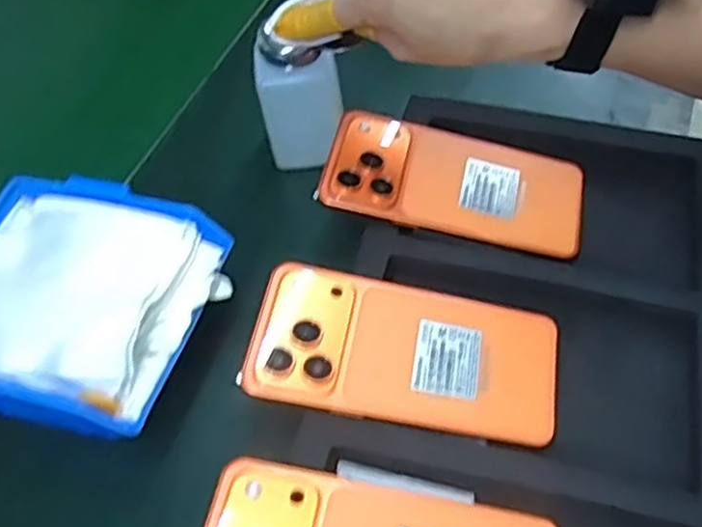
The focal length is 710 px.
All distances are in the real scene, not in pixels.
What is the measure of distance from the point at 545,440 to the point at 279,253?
20.4 cm

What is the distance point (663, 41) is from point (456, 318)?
0.187m

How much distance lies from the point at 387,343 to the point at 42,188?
0.726 ft

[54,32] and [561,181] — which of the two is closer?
[561,181]

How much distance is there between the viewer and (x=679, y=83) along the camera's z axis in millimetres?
367

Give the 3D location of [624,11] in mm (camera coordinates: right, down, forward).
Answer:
(138, -127, 338)

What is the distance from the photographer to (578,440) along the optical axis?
0.361m

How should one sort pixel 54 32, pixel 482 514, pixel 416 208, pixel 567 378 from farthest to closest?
pixel 54 32
pixel 416 208
pixel 567 378
pixel 482 514

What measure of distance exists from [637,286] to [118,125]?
672 mm

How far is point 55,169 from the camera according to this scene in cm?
87.2

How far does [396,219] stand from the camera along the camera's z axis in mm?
429

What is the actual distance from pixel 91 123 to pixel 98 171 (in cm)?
6.0

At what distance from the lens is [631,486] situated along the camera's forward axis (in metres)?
0.337

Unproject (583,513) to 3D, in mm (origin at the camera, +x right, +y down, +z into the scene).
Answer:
(113, 121, 338)

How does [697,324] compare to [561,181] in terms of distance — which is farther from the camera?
[561,181]

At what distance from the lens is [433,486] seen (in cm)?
36.6

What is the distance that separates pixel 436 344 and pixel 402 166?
0.121m

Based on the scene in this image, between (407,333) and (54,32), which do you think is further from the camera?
(54,32)

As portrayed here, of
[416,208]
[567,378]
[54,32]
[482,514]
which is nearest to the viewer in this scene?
[482,514]

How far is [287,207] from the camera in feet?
1.612

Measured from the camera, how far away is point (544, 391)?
0.375 metres

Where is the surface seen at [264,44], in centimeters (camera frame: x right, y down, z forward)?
(-5.1, -13.2, 43.3)

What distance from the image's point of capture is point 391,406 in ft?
1.212
